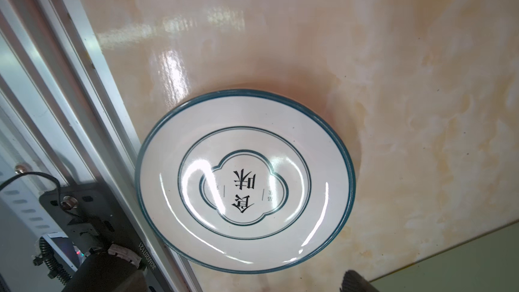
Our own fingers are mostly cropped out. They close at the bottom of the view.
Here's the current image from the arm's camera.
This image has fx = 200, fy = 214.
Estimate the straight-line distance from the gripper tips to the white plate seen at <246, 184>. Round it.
The white plate seen at <246, 184> is located 4 inches from the end effector's fingertips.
